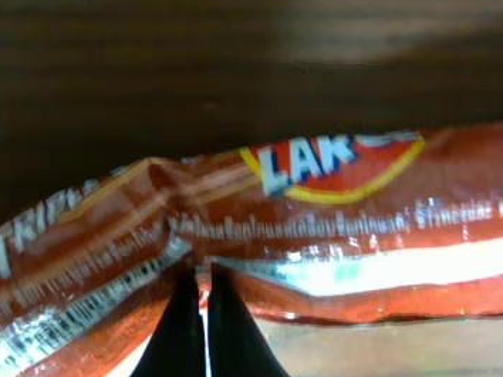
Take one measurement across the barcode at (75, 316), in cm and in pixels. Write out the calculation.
Actual size ~ 4.1 cm
Endpoints: (8, 354), (177, 261)
Size in pixels = sqrt((177 - 8)**2 + (354 - 261)**2) = 193 px
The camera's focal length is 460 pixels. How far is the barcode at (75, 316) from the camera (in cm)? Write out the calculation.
Distance from the camera = focal length * actual size / size in pixels = 460 * 4.1 / 193 = 9.8 cm
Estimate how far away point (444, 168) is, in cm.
9.9
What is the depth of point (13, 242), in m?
0.094
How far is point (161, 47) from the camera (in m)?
0.075
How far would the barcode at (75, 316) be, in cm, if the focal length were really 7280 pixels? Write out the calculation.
Distance from the camera = focal length * actual size / size in pixels = 7280 * 4.1 / 193 = 154.7 cm
